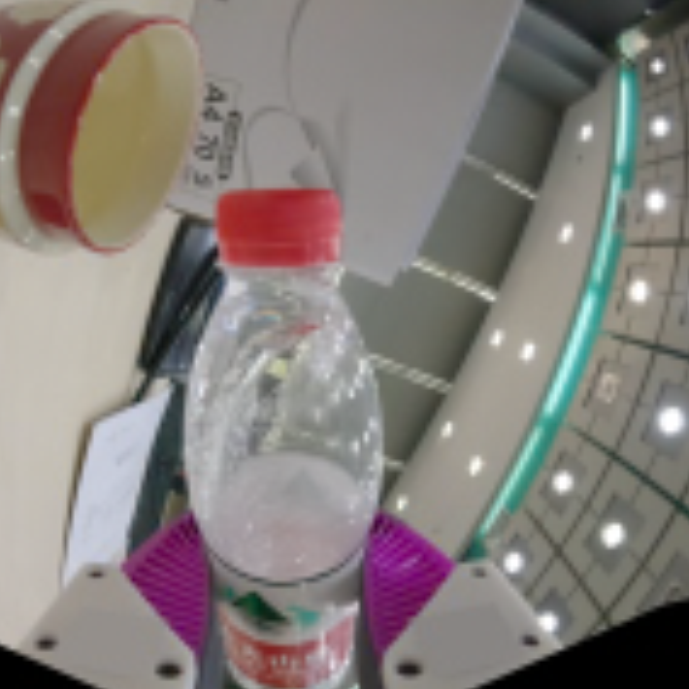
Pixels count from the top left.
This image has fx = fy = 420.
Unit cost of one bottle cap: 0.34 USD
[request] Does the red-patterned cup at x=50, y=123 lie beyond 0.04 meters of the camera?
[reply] Yep.
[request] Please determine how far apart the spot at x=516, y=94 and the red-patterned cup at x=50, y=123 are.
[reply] 5.69 meters.
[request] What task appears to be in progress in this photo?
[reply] A gripper appears to be grasping and holding a plastic bottle.
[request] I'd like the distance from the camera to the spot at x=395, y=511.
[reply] 5.68 meters.
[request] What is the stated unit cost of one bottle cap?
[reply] 0.34 USD
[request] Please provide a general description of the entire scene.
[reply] A clear plastic bottle is held between the two jaws of a gripper in what appears to be an indoor office space. A cup-like container with an open top is at the upper left, near a pale surface and some white and dark items. On the right, a ceiling with many small lights and a curved green strip is visible.
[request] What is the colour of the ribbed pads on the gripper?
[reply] The ribbed pads on the gripper are purple.
